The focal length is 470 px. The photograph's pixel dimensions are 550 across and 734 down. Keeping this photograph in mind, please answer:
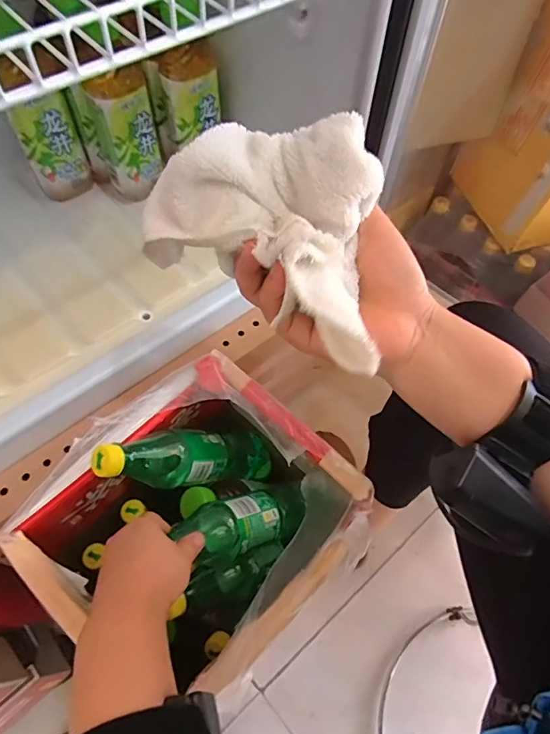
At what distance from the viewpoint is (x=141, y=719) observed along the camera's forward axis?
0.791 ft

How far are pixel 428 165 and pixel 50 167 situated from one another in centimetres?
56.1

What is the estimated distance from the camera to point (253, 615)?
387mm

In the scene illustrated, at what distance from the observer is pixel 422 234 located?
88.9 cm

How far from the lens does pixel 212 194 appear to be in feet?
0.856

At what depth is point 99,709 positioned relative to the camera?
0.790 feet

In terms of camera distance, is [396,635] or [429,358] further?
[396,635]

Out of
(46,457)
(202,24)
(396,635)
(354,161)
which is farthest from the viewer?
(396,635)

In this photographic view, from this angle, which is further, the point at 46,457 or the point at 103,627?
the point at 46,457

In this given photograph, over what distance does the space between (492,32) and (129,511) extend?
0.822 m

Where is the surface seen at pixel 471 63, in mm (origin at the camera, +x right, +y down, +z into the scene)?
(299, -459, 728)

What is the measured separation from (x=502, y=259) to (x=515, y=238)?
4.2 cm

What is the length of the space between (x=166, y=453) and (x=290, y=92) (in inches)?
19.98

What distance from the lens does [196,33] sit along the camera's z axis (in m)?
0.315

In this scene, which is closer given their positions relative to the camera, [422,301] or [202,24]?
[422,301]

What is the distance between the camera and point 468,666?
69.9 centimetres

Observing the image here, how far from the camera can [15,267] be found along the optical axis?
23.39 inches

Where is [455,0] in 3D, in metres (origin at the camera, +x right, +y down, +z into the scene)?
(0.240, -0.484, 0.640)

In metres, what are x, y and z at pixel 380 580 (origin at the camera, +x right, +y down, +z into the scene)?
(0.177, 0.358, 0.763)

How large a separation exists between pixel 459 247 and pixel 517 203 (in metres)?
0.135

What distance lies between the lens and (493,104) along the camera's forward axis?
77.9cm

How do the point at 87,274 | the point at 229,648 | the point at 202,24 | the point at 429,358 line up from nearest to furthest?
the point at 429,358, the point at 202,24, the point at 229,648, the point at 87,274

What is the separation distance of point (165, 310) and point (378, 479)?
1.575 ft
